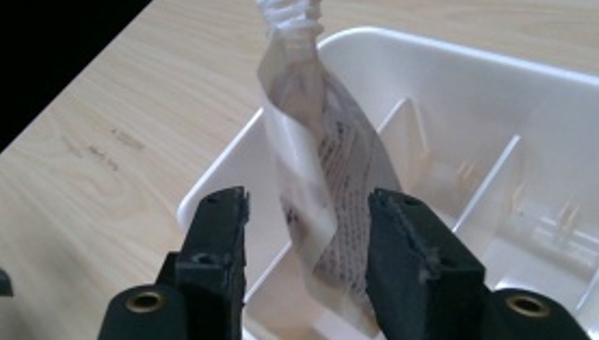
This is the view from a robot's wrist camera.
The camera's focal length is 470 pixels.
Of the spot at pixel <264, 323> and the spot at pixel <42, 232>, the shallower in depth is the spot at pixel <264, 323>.
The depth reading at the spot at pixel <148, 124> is 15.4 inches.
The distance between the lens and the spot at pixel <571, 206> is 8.6 inches.
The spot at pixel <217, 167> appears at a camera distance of 8.1 inches.
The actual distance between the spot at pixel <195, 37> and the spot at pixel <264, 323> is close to 12.2 inches.
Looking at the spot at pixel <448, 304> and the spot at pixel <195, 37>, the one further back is the spot at pixel <195, 37>.
